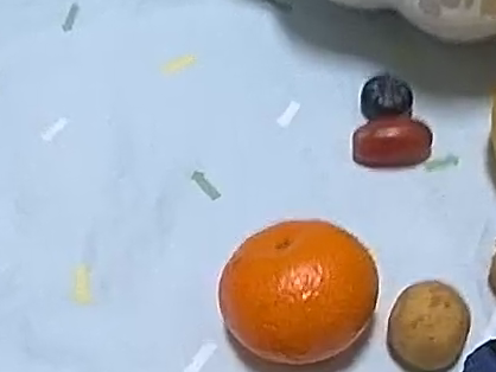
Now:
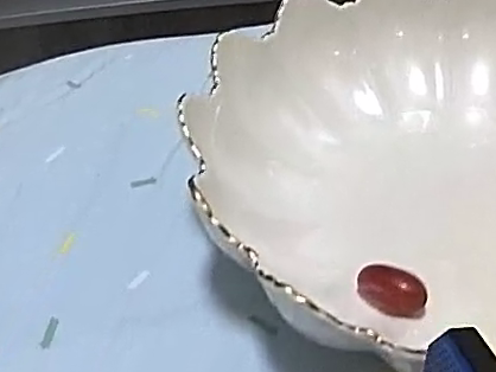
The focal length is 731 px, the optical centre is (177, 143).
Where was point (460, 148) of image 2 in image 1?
out of view
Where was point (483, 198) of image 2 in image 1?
out of view
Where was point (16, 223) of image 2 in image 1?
out of view
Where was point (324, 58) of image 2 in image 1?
out of view
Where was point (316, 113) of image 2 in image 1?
out of view
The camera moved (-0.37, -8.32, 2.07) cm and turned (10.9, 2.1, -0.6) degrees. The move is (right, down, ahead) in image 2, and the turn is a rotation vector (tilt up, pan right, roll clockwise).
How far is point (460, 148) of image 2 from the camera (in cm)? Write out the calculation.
In image 1: out of view, so can't triangulate
Estimated depth ≈ 39.8 cm
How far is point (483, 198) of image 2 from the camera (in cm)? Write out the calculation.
In image 1: out of view, so can't triangulate
Estimated depth ≈ 36.5 cm
